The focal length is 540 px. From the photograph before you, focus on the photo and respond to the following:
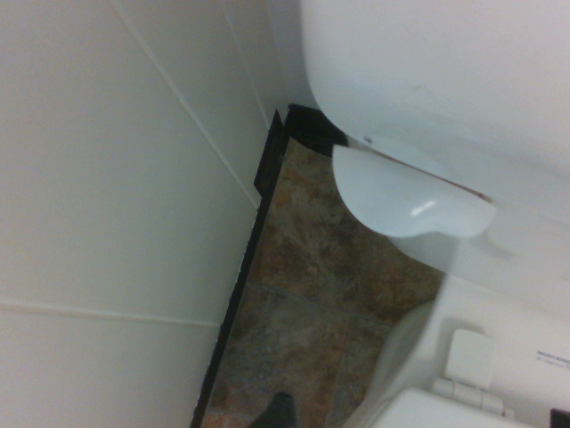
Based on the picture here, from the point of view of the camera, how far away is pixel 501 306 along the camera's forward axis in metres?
0.435

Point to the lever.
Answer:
(410, 195)

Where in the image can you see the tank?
(428,71)

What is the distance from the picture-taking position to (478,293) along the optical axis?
43.9cm
